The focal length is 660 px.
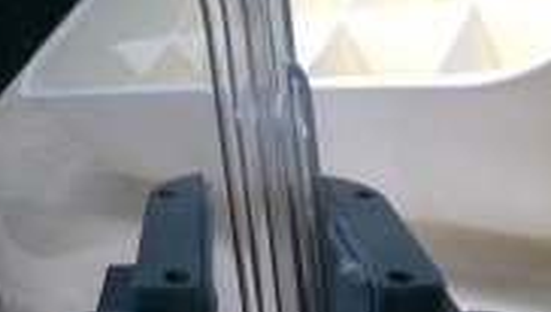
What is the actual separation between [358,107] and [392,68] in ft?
0.26

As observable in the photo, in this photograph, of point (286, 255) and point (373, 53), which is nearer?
point (286, 255)

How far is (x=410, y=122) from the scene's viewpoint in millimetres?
187

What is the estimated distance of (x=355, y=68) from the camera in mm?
271

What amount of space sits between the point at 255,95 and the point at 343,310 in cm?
3.2

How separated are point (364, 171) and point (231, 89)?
5.23 inches

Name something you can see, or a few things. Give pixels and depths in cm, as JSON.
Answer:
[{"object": "box", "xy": [498, 131], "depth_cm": 17.6}]

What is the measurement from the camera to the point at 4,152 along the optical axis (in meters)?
0.22

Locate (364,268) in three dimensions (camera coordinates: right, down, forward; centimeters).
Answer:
(1.1, 1.4, 8.1)

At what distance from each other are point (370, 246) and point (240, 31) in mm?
34

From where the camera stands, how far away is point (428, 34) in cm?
24.8

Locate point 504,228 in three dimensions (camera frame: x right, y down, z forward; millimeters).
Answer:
(70, 23, 212)

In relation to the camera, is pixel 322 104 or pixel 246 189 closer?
pixel 246 189

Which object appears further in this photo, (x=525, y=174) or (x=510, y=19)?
(x=510, y=19)

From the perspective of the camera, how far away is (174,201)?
0.340 ft

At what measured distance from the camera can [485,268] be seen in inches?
8.44

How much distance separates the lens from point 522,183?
190 millimetres

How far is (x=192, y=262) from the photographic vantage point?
0.08 meters
